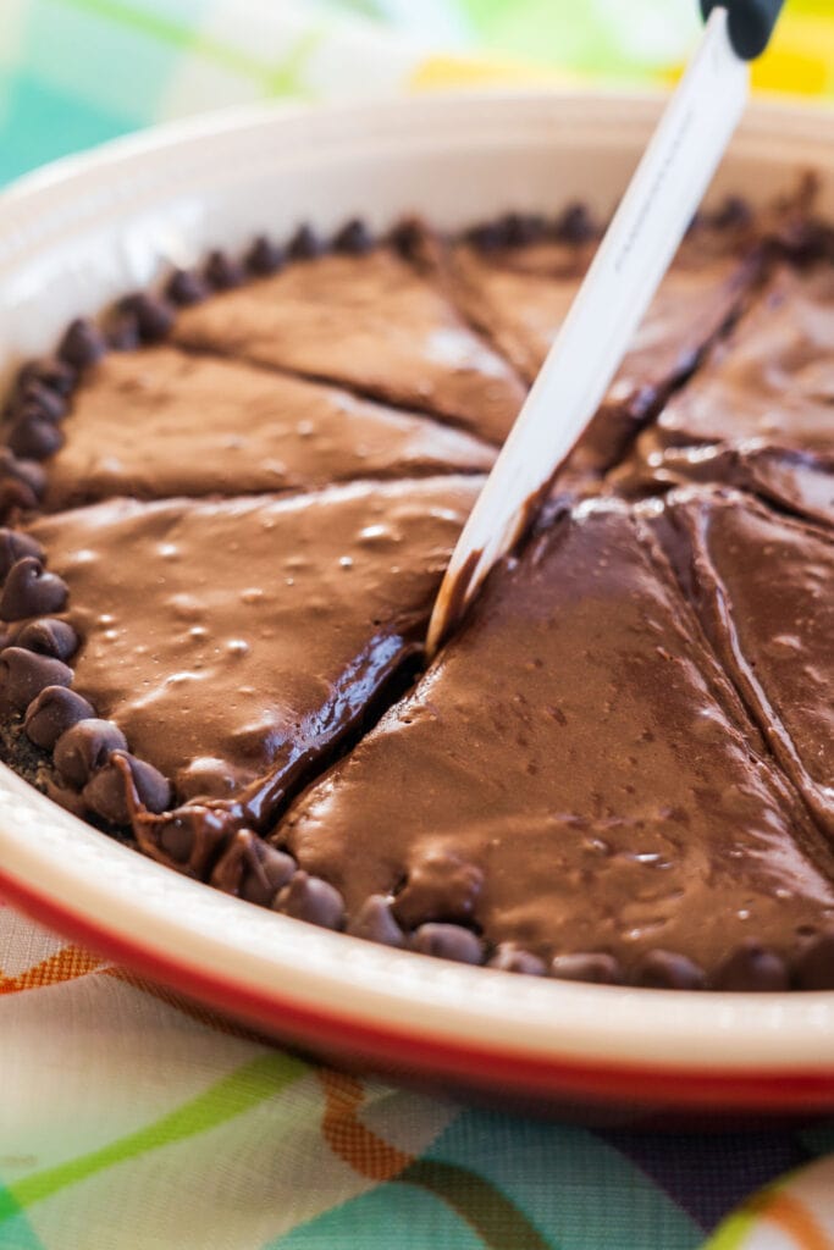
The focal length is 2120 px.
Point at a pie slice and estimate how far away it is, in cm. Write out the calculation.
Location: (236, 432)
Endpoints: (66, 429), (490, 448)
Size in the image = sqrt((490 - 66)^2 + (448 - 429)^2) = 424 px
Actual size ≈ 10.2 cm
Depth = focal length * actual size / size in the image = 2120 * 10.2 / 424 = 51.0 cm
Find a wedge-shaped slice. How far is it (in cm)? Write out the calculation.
Location: (250, 619)
Endpoints: (73, 679), (446, 559)
Size in the image = sqrt((446 - 73)^2 + (679 - 559)^2) = 392 px
Actual size ≈ 8.2 cm
Depth = focal length * actual size / size in the image = 2120 * 8.2 / 392 = 44.3 cm
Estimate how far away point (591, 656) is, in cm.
42.8
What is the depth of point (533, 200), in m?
0.63
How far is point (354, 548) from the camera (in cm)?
45.9
